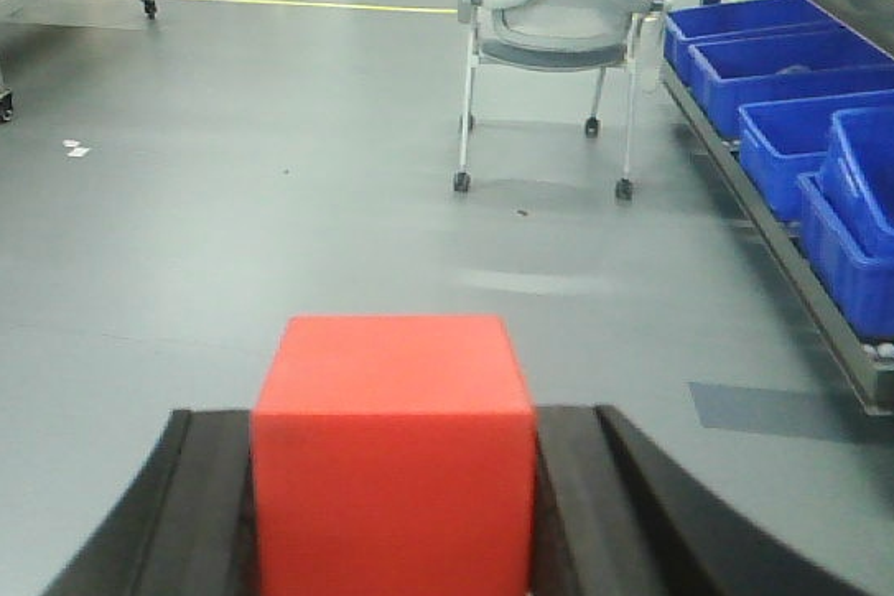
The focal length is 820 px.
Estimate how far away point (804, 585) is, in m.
0.074
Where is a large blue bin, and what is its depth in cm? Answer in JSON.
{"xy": [870, 175], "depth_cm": 150.3}
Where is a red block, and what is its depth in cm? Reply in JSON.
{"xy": [394, 422], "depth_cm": 9.5}
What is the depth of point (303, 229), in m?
2.168
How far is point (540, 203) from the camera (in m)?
2.276
